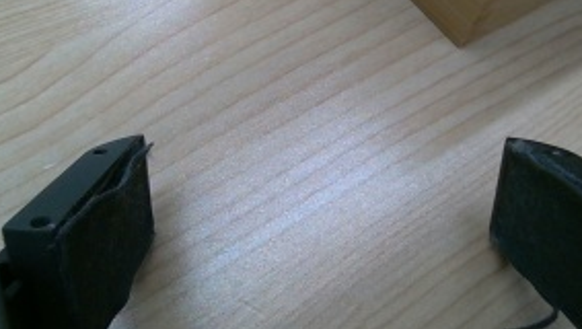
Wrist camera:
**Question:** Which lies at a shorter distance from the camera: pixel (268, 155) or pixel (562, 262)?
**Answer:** pixel (562, 262)

